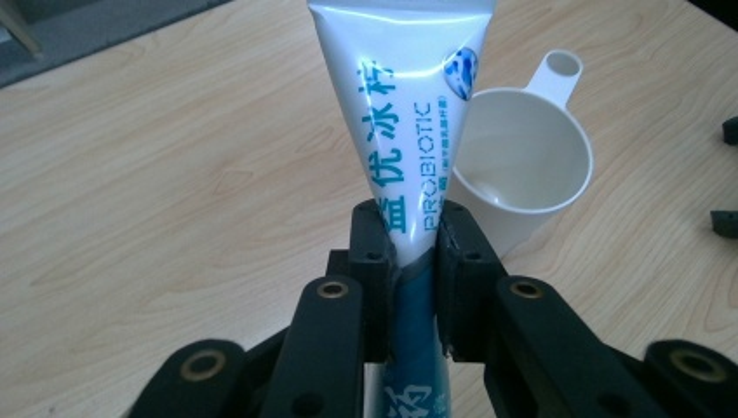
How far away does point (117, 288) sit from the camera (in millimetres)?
245

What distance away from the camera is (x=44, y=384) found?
0.219m

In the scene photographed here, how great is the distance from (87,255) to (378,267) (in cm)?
26.2

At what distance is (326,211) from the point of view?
0.907ft

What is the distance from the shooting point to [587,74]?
1.146ft

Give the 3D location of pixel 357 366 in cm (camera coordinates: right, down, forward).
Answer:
(-0.2, 2.3, 5.4)

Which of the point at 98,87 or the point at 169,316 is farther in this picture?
the point at 98,87

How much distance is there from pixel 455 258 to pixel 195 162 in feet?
0.862

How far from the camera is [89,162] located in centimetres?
28.5

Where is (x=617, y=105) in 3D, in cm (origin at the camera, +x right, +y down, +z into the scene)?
(22.1, -9.3, 33.4)

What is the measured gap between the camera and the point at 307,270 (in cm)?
25.6

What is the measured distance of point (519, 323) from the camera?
0.206ft

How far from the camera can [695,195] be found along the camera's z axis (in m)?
0.296

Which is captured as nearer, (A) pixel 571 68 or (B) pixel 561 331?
(B) pixel 561 331

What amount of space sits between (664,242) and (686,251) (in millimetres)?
16

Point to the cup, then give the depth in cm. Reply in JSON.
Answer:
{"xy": [524, 166], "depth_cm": 23.1}

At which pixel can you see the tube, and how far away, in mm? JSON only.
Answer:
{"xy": [409, 105], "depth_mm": 81}

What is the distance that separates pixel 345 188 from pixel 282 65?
0.138 meters
